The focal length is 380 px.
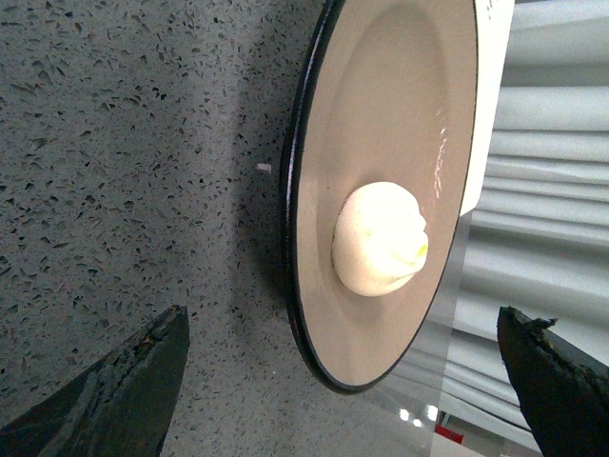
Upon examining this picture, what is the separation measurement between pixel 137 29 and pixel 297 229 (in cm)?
7.6

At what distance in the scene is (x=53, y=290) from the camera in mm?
106

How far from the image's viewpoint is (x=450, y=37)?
21.1 cm

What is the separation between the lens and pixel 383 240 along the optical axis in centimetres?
17.3

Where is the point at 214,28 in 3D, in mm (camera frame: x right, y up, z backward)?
(-32, 73, -134)

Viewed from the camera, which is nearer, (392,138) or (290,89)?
(290,89)

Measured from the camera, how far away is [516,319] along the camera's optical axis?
0.306 feet

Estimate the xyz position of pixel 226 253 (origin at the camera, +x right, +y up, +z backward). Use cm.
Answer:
(-3.3, -0.9, -16.1)

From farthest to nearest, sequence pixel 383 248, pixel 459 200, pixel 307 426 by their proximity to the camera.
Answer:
pixel 459 200
pixel 307 426
pixel 383 248

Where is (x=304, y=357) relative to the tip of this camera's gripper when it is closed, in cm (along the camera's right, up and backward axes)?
(-0.8, -2.3, -3.7)

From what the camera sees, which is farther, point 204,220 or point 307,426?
point 307,426

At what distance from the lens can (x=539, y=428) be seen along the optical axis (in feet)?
0.28

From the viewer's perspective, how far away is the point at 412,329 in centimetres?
24.9

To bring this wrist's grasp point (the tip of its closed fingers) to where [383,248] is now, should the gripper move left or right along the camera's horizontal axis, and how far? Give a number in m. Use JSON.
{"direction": "right", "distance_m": 0.028}

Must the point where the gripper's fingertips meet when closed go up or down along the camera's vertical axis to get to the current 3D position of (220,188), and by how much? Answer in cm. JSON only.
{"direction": "up", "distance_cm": 4.0}

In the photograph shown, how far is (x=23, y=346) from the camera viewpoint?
0.335ft

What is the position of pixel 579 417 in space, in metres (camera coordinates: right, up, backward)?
(0.054, -0.036, -0.073)

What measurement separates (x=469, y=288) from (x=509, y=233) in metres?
0.12

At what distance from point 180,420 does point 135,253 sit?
0.08 metres

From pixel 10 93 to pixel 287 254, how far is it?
0.263ft

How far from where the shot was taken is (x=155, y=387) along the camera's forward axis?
81mm

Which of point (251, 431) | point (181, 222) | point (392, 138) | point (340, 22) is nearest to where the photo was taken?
point (340, 22)

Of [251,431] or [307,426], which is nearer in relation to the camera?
[251,431]

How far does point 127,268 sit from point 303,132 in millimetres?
72

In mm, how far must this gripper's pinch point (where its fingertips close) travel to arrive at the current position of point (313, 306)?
38

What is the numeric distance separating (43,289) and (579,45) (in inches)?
25.69

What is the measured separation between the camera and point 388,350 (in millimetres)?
221
